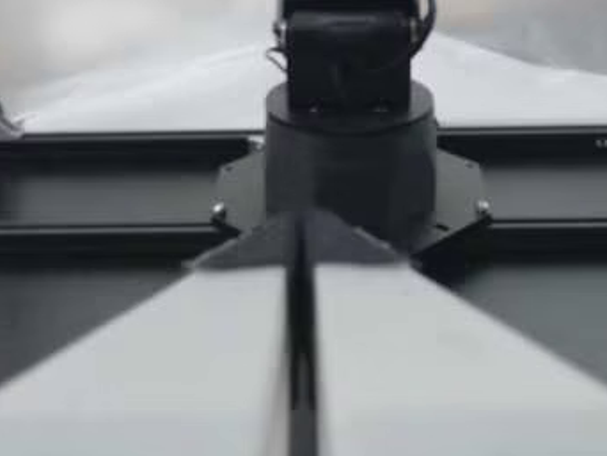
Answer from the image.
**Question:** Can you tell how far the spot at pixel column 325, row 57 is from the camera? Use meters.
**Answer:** 0.733 metres

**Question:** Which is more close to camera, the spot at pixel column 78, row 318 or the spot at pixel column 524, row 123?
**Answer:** the spot at pixel column 78, row 318

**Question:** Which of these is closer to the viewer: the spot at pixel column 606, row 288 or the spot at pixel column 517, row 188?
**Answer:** the spot at pixel column 606, row 288

